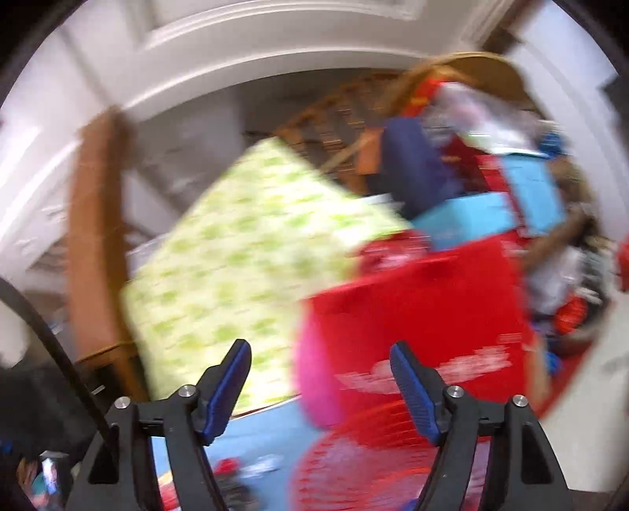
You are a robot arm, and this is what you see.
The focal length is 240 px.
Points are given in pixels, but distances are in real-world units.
Say how far the spot at pixel 173,150 is from the spot at pixel 249,443.
299.3 centimeters

Checking: how far is the spot at pixel 160,283 from my camera right now?
110.3 centimeters

How far is the spot at pixel 317,164 from the spot at pixel 294,211?
67.2 centimeters

Depth reading at the spot at pixel 249,443?
51.1 centimeters

Find the depth of the spot at pixel 294,211.
91.8 centimeters

Is the spot at pixel 173,150 farther from the camera than the spot at pixel 334,478, or is it the other way around?
The spot at pixel 173,150

What's the camera's distance to the spot at pixel 317,164?
140.5 centimeters

